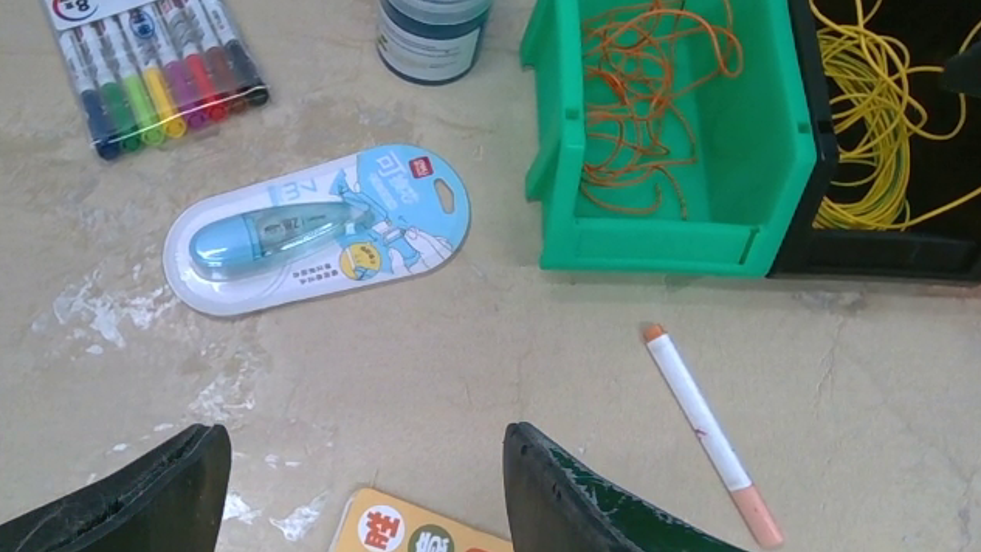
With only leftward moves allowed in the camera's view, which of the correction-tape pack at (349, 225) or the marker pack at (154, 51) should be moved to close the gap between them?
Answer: the correction-tape pack
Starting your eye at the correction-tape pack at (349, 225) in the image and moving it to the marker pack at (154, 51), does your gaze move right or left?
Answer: left
